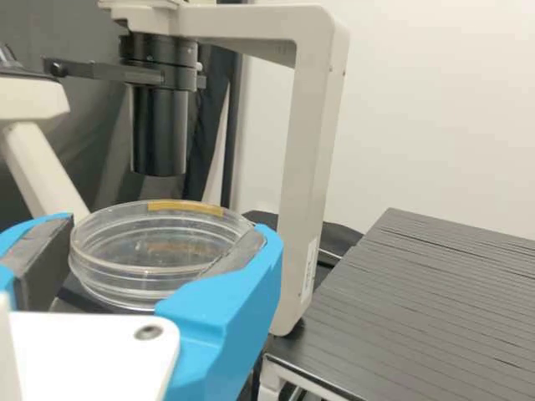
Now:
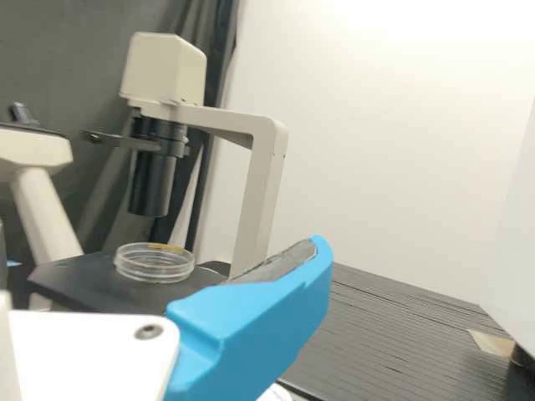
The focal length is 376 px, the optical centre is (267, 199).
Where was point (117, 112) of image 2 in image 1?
hidden
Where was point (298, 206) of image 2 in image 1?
[344, 148]
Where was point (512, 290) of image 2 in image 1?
out of view
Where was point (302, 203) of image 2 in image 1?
[348, 143]
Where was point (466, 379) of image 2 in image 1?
out of view
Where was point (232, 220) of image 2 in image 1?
[270, 170]
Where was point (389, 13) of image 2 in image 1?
out of view
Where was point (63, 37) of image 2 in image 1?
out of view
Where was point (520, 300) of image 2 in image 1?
out of view
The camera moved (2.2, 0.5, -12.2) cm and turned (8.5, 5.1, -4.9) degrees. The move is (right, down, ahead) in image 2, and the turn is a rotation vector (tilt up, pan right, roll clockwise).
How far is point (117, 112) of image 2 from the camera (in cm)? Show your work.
Match in image 1: hidden, so can't triangulate
Estimated depth ≈ 105.8 cm
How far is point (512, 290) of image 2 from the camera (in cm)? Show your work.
Match in image 1: out of view, so can't triangulate
Estimated depth ≈ 47.8 cm
